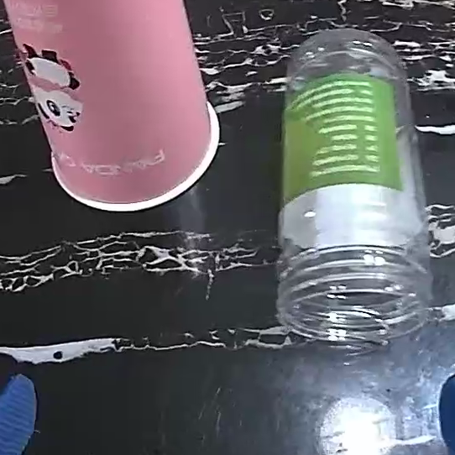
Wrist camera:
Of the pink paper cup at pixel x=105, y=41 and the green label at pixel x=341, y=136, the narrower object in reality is the green label.
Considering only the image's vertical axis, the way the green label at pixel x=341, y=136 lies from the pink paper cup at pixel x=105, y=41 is down.
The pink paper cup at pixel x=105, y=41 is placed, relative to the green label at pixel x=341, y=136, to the left in this shot.
